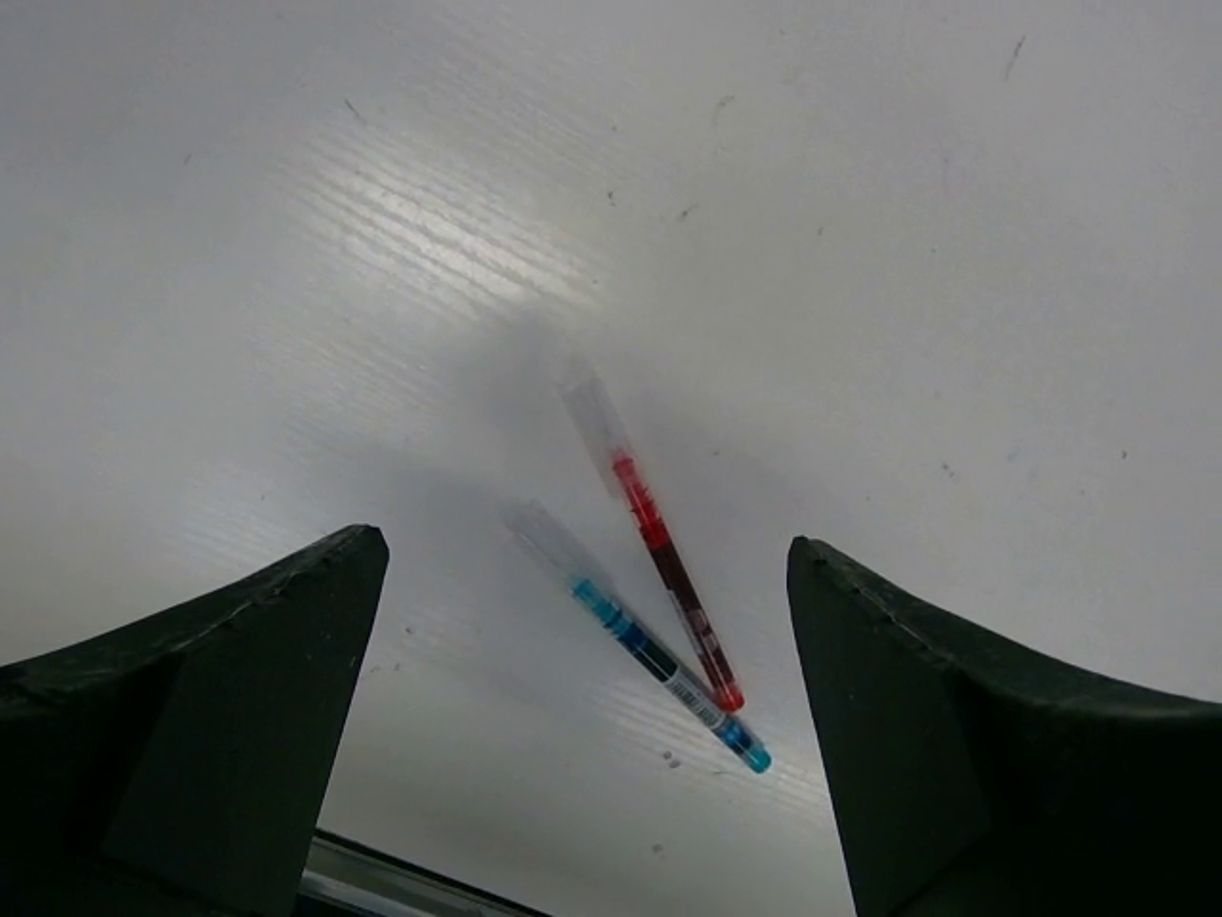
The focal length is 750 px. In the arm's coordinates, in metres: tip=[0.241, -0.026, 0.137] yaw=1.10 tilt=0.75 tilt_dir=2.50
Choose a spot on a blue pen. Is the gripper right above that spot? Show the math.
Blue pen: at (545, 539)
Spot straight below the gripper: (543, 462)
Error right in the picture ≈ 0.000 m
Error up in the picture ≈ -0.029 m
Picture right, in the arm's axes = (cos(yaw), sin(yaw)) = (cos(1.10), sin(1.10)) = (0.454, 0.891)
Picture up, in the arm's axes = (-sin(yaw), cos(yaw)) = (-0.891, 0.454)
Move = error right * picture right + error up * picture up = 0.000 * (0.454, 0.891) + (-0.029) * (-0.891, 0.454) = (0.026, -0.013) m
Target = tip + move = (0.241, -0.026) + (0.026, -0.013) = (0.267, -0.039) m
Length of the move = sqrt(0.026^2 + (-0.013)^2) = 0.029 m
Lined up (within 0.02 m)? 0.029 >= 0.02, so no
